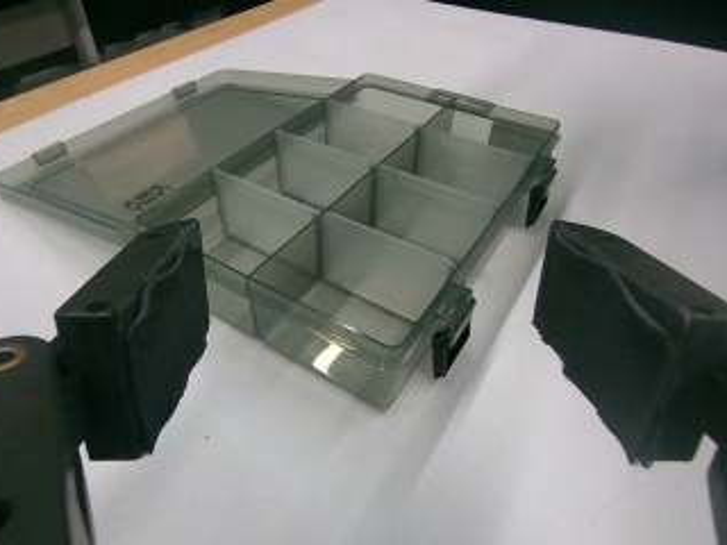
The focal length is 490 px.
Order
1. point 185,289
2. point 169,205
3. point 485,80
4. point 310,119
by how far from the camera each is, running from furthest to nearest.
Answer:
point 485,80 > point 310,119 > point 169,205 > point 185,289

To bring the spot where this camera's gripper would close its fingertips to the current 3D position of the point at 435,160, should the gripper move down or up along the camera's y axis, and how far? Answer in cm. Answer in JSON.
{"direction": "up", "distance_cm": 7.0}

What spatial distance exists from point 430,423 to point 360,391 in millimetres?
29

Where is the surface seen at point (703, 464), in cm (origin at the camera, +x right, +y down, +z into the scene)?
(12.1, 6.8, 18.1)

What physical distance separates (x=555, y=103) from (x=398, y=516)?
1.161 feet

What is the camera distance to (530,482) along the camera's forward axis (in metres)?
0.172

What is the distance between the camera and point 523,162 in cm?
25.5

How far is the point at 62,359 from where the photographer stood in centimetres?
7.0

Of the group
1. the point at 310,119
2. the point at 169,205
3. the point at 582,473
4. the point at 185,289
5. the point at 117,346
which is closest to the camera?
the point at 117,346

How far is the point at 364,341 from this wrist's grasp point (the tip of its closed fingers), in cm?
5.2

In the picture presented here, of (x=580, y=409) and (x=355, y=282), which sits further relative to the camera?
(x=355, y=282)

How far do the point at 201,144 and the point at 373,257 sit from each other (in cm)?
18.5

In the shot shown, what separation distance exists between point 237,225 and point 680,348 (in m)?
0.210

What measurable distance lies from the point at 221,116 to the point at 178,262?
0.997ft

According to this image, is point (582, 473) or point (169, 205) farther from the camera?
point (169, 205)

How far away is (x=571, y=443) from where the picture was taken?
184mm

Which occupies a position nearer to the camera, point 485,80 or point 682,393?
point 682,393

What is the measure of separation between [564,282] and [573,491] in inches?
4.27

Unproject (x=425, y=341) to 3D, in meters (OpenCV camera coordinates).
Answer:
(0.023, 0.025, 0.182)

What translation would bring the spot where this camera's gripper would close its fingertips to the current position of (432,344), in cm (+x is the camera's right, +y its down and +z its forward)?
(2.2, 2.1, 7.6)

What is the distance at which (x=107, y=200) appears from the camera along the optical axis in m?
0.277

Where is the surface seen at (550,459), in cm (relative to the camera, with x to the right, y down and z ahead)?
(6.7, 6.7, 17.9)

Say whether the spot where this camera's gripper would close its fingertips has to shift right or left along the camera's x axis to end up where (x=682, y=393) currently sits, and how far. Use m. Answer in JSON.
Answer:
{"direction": "right", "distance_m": 0.044}

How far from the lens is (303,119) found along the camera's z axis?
0.932ft

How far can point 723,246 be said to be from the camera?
273mm

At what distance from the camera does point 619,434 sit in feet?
0.282

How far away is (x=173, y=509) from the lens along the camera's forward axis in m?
0.158
